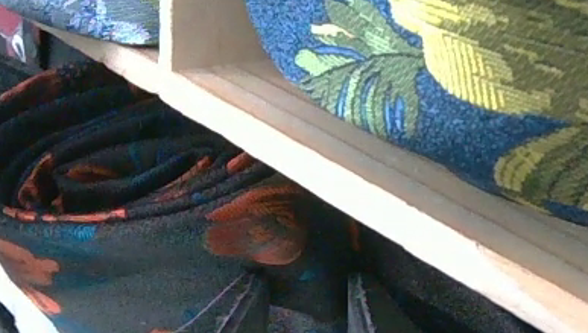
Q: distance between the spot at (268, 22) and the spot at (256, 184)? In millimeters, please. Use a full sentence.
Measured in 3D, the distance from the spot at (268, 22) to the spot at (256, 184) is 52 millimetres.
Estimate the camera's range to the spot at (268, 22). In millimeters, please. Use a full sentence.
Seen from the camera, the spot at (268, 22) lies at a depth of 83 millimetres.
How far does the camera sit from the spot at (98, 85)? In millimeters, please. Use a full sentence.
From where the picture was taken, the spot at (98, 85) is about 167 millimetres away.
Along the viewing direction, how far away is the spot at (228, 91)? In millimeters, please. Use a full sentence.
The range from the camera to the spot at (228, 91) is 111 millimetres.
The spot at (256, 184) — depth? In millimeters, please. Use a full sentence.
The estimated depth of the spot at (256, 184) from the camera is 130 millimetres.
What distance separates the spot at (420, 58) from the camera? In millimeters, please. Use a full sentence.
The depth at the spot at (420, 58) is 61 millimetres.
